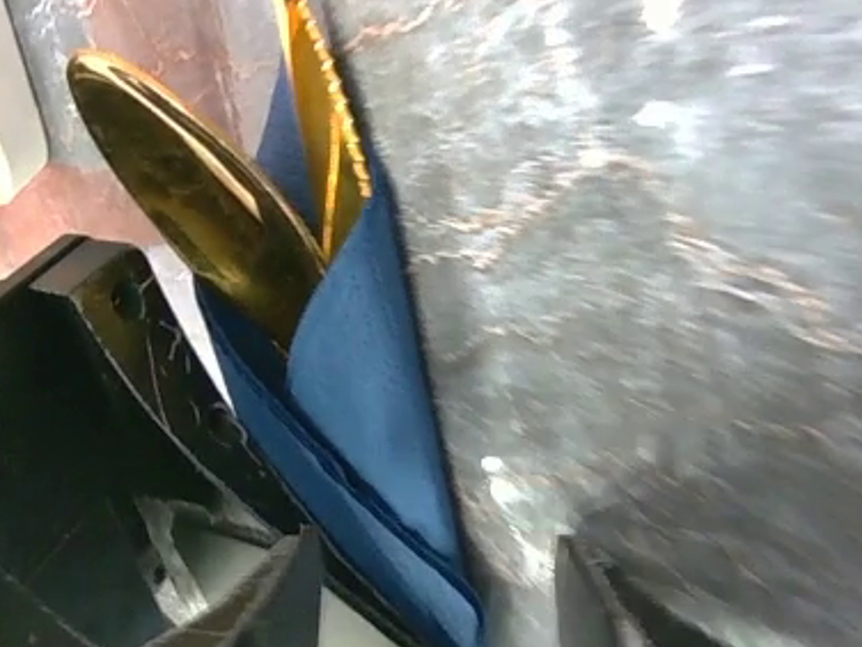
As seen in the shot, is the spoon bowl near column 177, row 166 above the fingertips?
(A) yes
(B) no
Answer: A
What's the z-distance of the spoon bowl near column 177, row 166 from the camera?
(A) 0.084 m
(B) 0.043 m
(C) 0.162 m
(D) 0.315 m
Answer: C
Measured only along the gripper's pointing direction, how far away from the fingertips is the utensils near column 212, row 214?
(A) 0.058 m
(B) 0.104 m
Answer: A
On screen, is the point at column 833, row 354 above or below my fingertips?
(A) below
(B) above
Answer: B
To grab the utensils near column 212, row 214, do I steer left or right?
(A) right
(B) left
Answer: B
